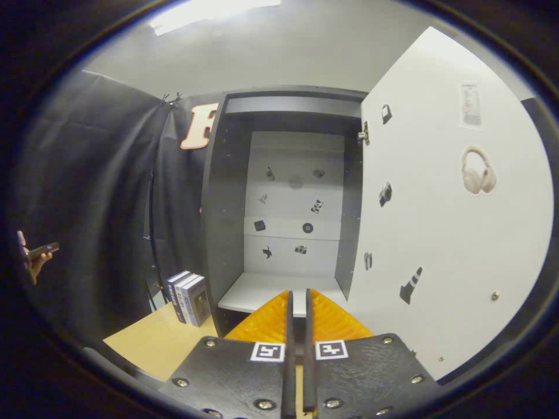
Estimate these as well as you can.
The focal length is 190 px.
The dark cabinet at (223,191) lies at a distance from the white shelf floor at (266,291) of about 35 cm.
The distance from the camera to the white shelf floor at (266,291) is 52 cm.
The dark cabinet at (223,191) has a depth from the camera of 48 cm.
The distance from the camera to the spot at (305,89) is 39 cm.
From the viewpoint of this photo, the spot at (255,176) is 69 cm away.
The estimated depth of the spot at (146,235) from the camera is 71 cm.
